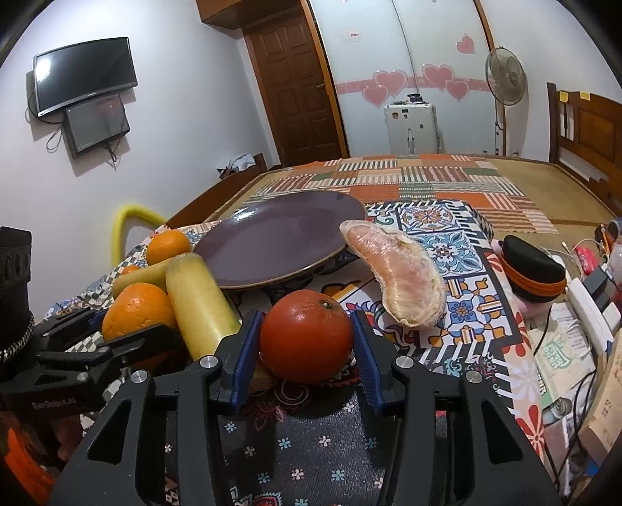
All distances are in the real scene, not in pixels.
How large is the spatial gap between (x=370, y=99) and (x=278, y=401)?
213.5 cm

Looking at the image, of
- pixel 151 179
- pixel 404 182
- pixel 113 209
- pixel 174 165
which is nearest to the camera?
pixel 404 182

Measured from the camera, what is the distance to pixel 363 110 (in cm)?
170.8

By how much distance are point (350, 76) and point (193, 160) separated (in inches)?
57.22

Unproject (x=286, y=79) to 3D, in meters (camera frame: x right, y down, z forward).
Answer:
(-0.192, -1.998, 2.148)

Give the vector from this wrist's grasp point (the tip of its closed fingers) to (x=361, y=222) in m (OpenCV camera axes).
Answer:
(0.044, -0.065, 0.055)

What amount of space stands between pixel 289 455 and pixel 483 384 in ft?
0.303

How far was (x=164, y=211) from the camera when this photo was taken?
1.388 m

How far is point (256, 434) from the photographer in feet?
0.329

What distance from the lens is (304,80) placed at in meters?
2.111

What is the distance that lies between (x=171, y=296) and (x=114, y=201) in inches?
53.52

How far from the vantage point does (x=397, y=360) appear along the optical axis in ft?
0.251

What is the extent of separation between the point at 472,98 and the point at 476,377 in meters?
2.234

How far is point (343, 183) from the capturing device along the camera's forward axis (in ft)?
3.048

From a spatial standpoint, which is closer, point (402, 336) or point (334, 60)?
point (402, 336)

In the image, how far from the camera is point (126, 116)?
36.76 inches

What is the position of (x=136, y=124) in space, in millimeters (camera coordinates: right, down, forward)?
(-1066, -854, 1079)

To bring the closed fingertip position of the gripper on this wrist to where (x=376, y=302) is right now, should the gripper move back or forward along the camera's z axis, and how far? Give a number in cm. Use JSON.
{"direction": "forward", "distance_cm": 3.5}

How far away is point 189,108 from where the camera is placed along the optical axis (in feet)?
4.900

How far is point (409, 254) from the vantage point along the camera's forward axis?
152mm

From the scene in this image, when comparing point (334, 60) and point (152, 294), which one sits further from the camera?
point (334, 60)

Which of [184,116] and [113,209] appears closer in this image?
[113,209]

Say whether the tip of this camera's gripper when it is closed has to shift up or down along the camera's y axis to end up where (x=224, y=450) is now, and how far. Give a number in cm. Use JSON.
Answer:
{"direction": "down", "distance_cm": 6.5}

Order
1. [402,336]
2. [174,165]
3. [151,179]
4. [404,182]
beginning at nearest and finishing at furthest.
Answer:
[402,336], [404,182], [151,179], [174,165]

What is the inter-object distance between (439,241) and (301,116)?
2716mm

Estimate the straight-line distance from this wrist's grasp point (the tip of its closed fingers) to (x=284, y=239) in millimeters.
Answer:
139

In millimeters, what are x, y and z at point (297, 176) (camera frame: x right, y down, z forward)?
(-32, -415, 1169)
